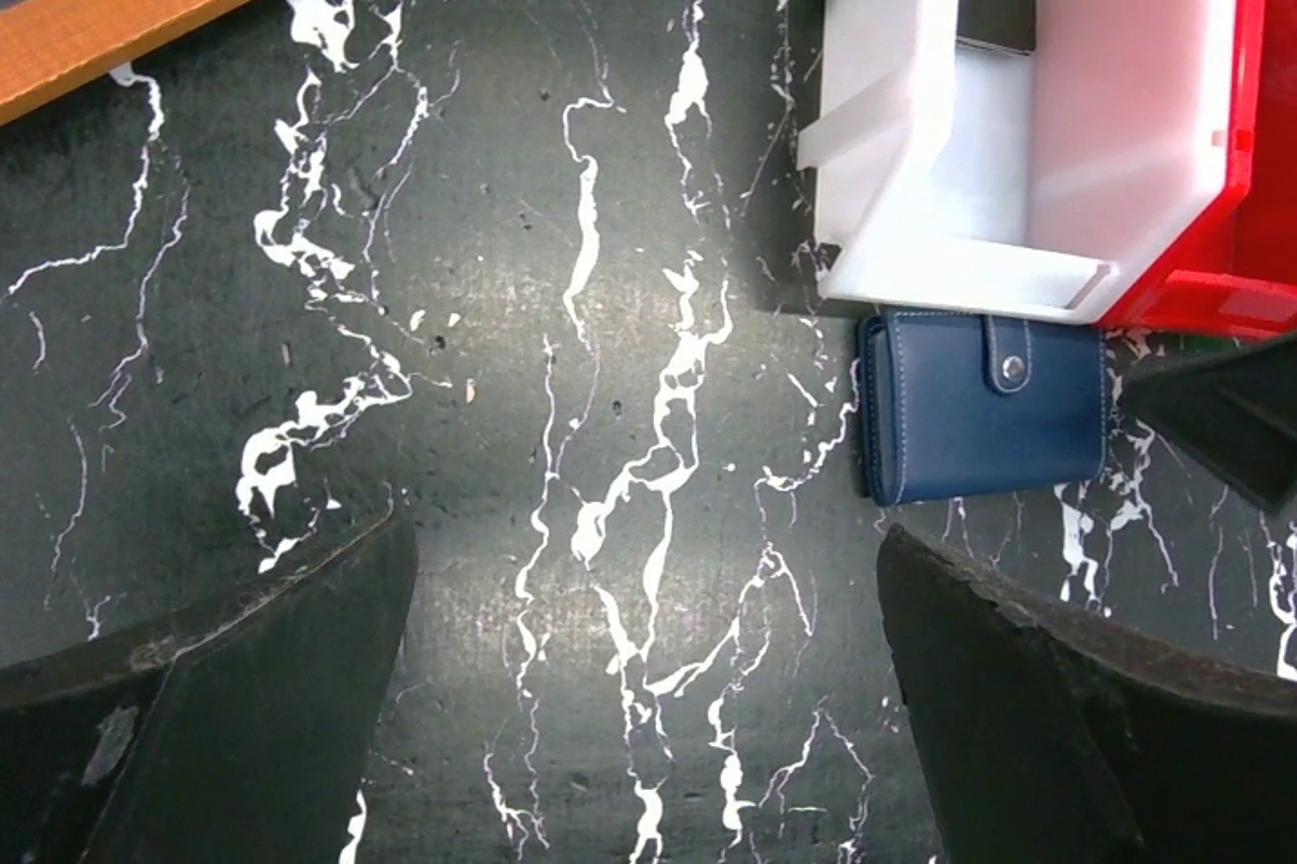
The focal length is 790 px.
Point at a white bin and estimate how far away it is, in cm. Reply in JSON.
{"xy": [1020, 171], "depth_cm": 32.5}
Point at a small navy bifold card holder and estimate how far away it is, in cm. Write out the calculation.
Location: (984, 397)
Edges: (980, 316), (988, 491)
Apparent size = √((988 − 980)² + (491 − 316)²) = 175 px
Actual size ≈ 6.8 cm
Depth = focal length × actual size ÷ apparent size = 790 × 6.8 ÷ 175 = 30.7 cm
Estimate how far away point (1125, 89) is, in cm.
28.5
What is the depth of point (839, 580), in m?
0.31
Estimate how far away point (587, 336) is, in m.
0.27
